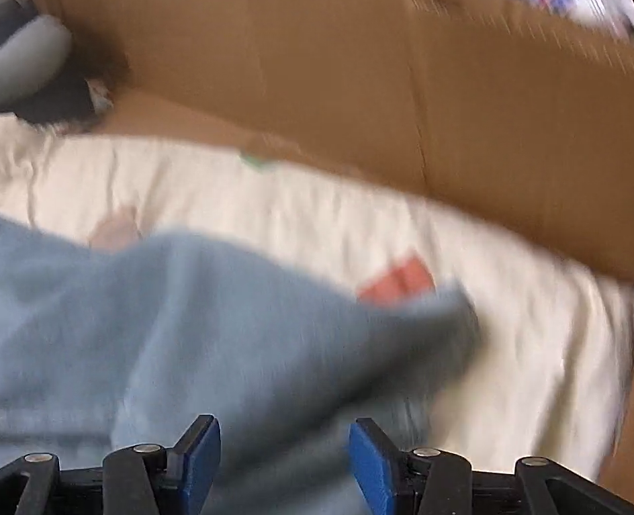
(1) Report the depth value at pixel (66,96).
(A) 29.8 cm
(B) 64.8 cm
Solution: (B) 64.8 cm
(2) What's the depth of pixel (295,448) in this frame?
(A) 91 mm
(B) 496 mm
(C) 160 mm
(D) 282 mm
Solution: (D) 282 mm
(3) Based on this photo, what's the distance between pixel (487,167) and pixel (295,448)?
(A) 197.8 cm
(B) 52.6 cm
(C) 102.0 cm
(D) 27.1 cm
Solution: (D) 27.1 cm
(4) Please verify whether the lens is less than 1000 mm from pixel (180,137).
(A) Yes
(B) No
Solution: (A) Yes
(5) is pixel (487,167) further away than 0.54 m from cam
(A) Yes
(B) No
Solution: (B) No
